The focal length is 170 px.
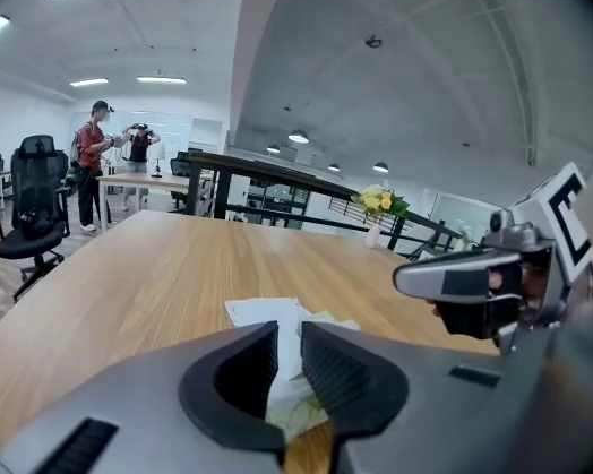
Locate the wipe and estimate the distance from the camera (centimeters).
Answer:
[263, 315], 17.6 centimeters

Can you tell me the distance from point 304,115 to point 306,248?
16.666 ft

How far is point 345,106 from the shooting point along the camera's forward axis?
3.54 metres

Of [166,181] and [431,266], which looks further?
[166,181]

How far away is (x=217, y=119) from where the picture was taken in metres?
3.86

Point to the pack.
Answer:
(297, 411)

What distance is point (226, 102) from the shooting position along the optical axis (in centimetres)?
367.7

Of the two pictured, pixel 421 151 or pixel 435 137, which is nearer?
pixel 435 137

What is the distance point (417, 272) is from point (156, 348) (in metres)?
0.27

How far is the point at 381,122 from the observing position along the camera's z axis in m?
3.81

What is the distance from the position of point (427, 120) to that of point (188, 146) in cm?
612.7

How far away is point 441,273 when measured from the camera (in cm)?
10.6

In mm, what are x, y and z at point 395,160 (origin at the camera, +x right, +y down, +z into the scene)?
(3461, -2677, 5254)

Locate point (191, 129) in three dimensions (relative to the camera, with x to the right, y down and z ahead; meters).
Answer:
(-2.833, -2.977, 3.772)

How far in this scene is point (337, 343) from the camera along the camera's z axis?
0.07 m

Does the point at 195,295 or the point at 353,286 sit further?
the point at 353,286

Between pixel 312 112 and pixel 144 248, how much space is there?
5.12m

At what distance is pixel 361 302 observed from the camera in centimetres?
34.0

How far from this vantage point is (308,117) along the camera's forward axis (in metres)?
4.31
